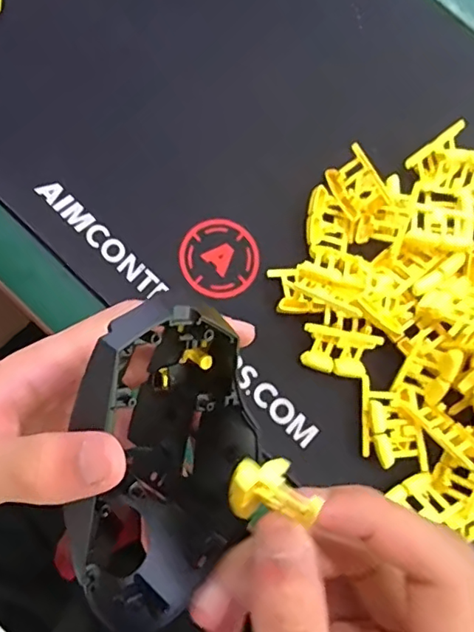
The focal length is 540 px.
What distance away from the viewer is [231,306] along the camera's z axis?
0.325 m

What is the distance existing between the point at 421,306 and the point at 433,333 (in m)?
0.019

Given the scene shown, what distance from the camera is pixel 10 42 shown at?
13.36 inches

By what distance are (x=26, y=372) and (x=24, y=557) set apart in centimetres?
27.6

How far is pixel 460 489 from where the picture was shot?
0.328 meters

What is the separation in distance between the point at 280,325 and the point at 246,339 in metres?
0.111

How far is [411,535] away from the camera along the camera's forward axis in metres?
0.167

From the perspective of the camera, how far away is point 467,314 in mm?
323

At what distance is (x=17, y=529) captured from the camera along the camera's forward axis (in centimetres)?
39.6

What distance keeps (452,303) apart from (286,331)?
92mm

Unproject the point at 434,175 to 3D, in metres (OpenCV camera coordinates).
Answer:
(0.114, -0.086, 0.355)

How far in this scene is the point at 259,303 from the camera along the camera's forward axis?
0.329m

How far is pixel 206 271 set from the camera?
0.325 meters

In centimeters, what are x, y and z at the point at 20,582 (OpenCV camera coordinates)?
(-16.4, 19.9, 38.4)

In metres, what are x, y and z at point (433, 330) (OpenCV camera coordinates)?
(0.106, 0.007, 0.336)

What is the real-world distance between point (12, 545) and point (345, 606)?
11.25 inches

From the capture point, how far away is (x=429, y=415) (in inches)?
12.94

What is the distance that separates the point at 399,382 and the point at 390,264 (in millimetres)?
68
